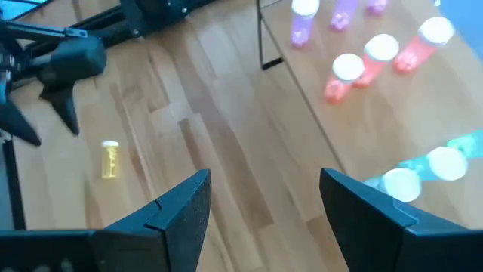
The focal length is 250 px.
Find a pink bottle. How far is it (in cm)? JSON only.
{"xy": [436, 29], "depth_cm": 22.6}
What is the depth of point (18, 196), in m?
0.441
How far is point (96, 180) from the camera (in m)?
0.437
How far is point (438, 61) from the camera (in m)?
0.287
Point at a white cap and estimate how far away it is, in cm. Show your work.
Pixel: (448, 162)
Edge pixels: (432, 170), (463, 155)
Span in pixels = √((463 - 432)² + (170 - 155)²) = 34 px
Actual span ≈ 2.7 cm
Depth = focal length · actual span / span in pixels = 250 · 2.7 / 34 = 19.9 cm
